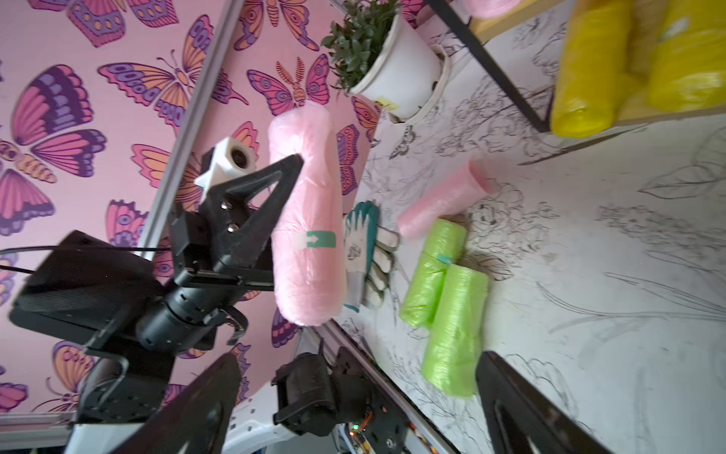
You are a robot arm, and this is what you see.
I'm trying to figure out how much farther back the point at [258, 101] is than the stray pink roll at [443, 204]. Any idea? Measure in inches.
9.2 in

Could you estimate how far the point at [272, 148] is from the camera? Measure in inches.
7.5 in

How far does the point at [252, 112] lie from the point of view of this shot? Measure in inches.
23.4 in

